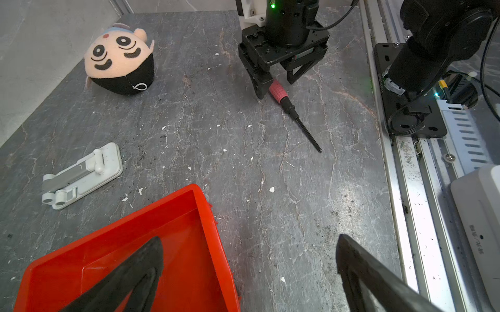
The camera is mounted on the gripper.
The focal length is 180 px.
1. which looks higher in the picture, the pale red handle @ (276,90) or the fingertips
the pale red handle @ (276,90)
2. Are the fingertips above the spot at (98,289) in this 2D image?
yes
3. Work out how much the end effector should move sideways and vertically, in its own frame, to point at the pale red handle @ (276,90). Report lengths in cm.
right: 5.3 cm, up: 3.5 cm
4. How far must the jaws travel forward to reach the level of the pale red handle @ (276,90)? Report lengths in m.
0.263 m
